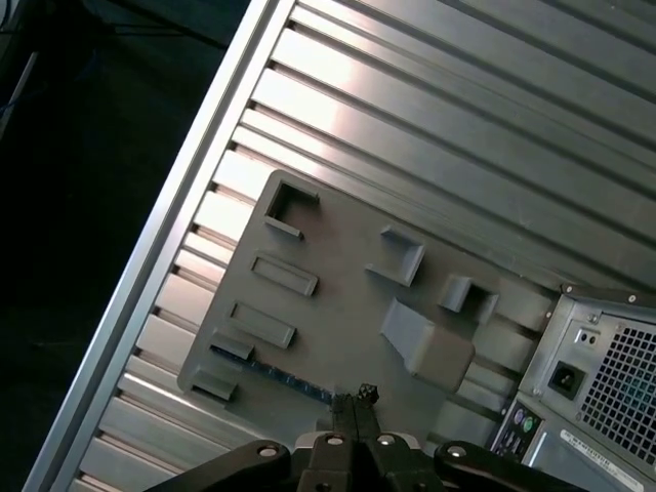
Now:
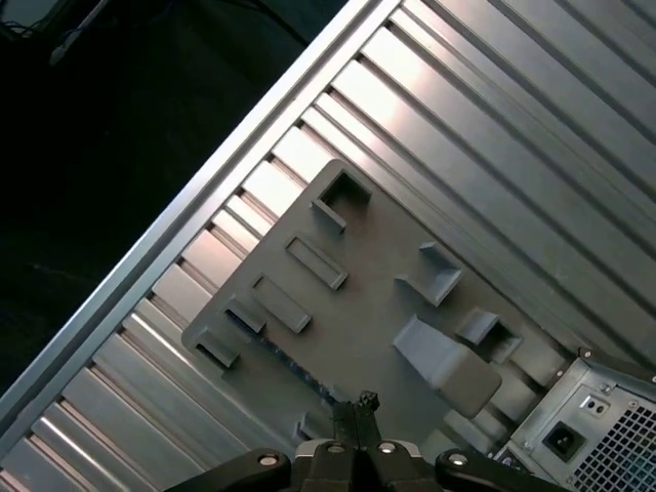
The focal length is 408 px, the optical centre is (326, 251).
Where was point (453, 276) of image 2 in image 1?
[417, 252]
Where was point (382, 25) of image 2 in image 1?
[285, 26]
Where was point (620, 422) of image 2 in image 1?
[612, 348]
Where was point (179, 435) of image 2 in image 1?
hidden
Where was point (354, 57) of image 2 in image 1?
[266, 66]
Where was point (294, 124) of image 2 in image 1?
[227, 147]
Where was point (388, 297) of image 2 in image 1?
[364, 289]
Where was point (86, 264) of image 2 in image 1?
[88, 328]
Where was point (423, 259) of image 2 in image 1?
[387, 243]
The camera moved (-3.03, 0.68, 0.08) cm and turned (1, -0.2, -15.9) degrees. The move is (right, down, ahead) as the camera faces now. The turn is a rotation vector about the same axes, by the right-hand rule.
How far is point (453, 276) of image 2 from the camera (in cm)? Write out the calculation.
Match in image 1: (417, 252)
Lens distortion: small
Corrected for the turn = (417, 252) rotated by (-1, 0.2, 15.9) degrees = (414, 284)
Disparity in x = 414 - 453 = -39 px
Pixels from centre = 414 - 326 = 88 px
Depth = (focal length * move right - pixels from centre * move ahead) / disparity = (408 * (-3.03) - 88 * 0.08) / (-39) = (-1236.24 - 7.04) / (-39) = -1243.28 / (-39) = 31.9 cm
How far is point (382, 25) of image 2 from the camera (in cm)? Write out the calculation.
Match in image 1: (285, 26)
Lens distortion: small
Corrected for the turn = (285, 26) rotated by (-1, 0.2, 15.9) degrees = (348, 33)
Disparity in x = 348 - 382 = -34 px
Pixels from centre = 348 - 326 = 22 px
Depth = (focal length * move right - pixels from centre * move ahead) / disparity = (408 * (-3.03) - 22 * 0.08) / (-34) = (-1236.24 - 1.76) / (-34) = -1238 / (-34) = 36.4 cm
